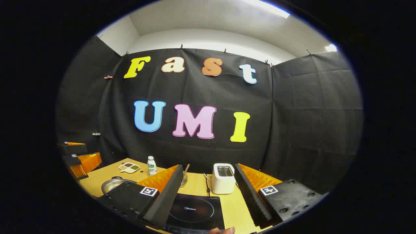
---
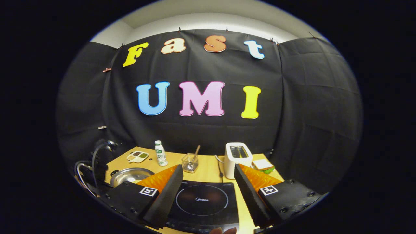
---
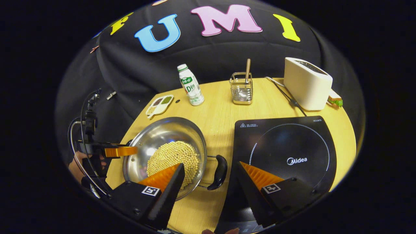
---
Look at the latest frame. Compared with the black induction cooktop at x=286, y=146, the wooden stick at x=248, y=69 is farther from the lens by 7.0 inches.
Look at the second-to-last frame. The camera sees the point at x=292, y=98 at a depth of 30.4 inches.
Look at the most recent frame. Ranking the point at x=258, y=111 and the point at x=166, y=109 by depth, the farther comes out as the point at x=166, y=109.
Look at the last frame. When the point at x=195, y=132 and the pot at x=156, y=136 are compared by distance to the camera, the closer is the point at x=195, y=132.
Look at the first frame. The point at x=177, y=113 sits 37.1 inches from the camera.
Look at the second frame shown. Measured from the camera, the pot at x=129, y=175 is 14.7 inches away.
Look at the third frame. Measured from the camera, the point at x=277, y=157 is 6.3 inches away.
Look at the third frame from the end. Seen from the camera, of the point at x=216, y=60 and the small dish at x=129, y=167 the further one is the point at x=216, y=60.
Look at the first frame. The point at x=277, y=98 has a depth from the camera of 39.8 inches.
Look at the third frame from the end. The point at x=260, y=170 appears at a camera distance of 38.5 inches.
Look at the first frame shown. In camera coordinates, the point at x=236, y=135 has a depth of 38.4 inches.
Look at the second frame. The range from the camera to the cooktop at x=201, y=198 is 12.0 inches.
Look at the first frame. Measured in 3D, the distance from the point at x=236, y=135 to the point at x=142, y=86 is 44.0 inches.
